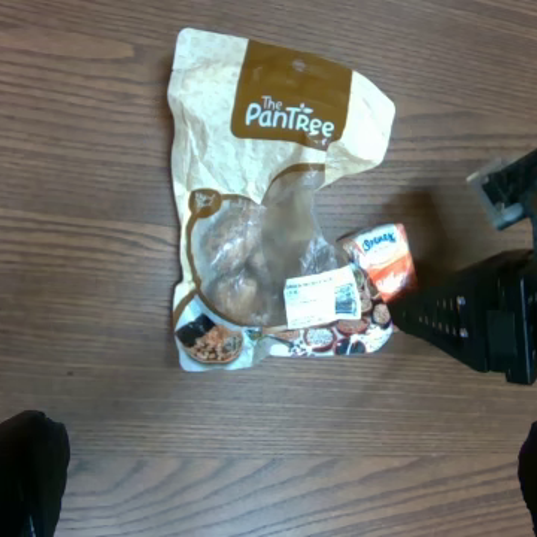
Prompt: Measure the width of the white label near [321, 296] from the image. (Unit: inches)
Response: I'd put it at 1.2 inches.

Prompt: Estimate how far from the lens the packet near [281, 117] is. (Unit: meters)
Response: Depth: 0.289 meters.

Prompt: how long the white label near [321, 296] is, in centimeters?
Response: Roughly 4.6 centimeters.

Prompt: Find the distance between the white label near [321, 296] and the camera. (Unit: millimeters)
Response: Roughly 306 millimeters from the viewpoint.

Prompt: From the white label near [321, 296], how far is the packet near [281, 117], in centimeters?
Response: It's about 11.2 centimeters.

